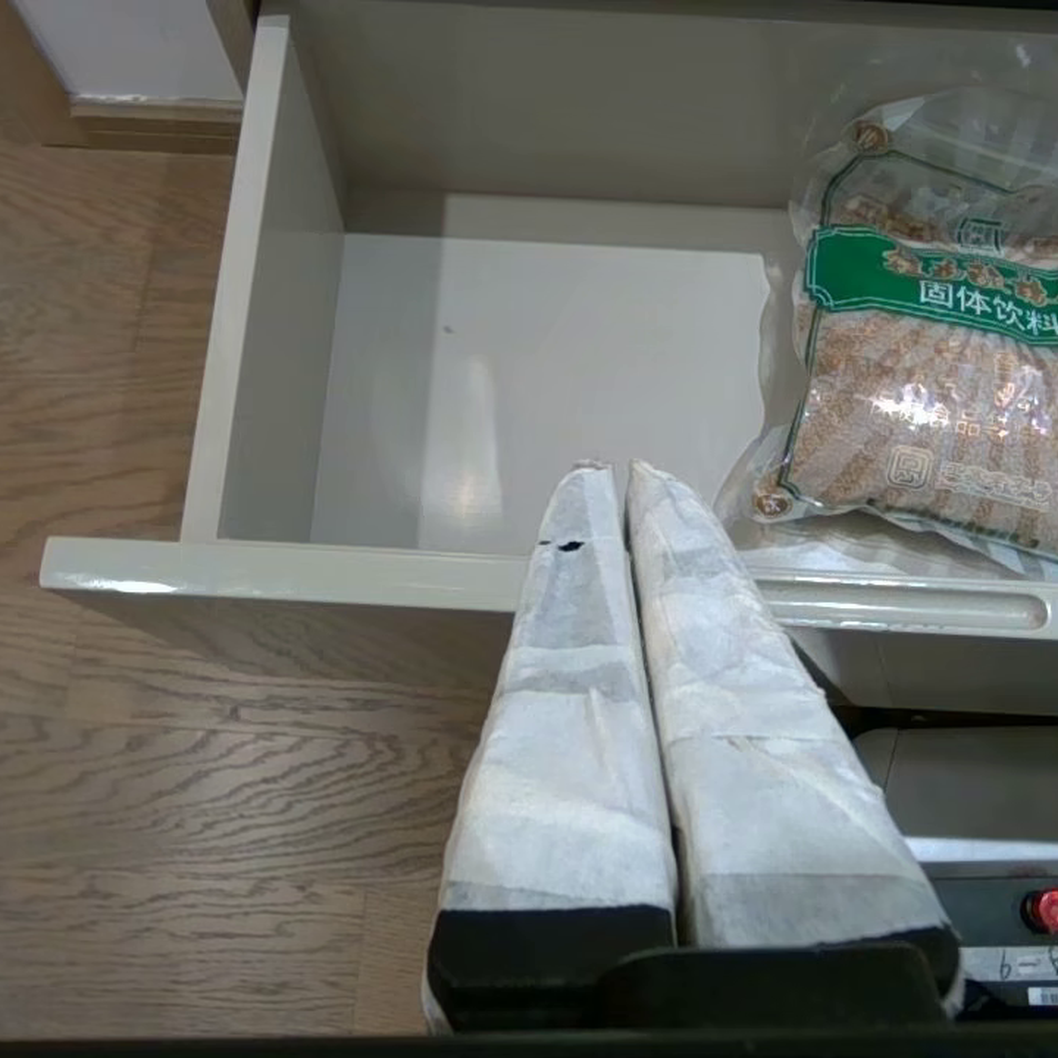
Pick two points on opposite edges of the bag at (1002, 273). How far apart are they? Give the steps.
Actual size ~ 23.7 cm
Endpoints: (958, 543), (1031, 100)
Apparent size = sqrt((1031 - 958)**2 + (543 - 100)**2) = 449 px
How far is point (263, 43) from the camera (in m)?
0.484
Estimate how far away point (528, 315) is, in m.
0.605
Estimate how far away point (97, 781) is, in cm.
90.3
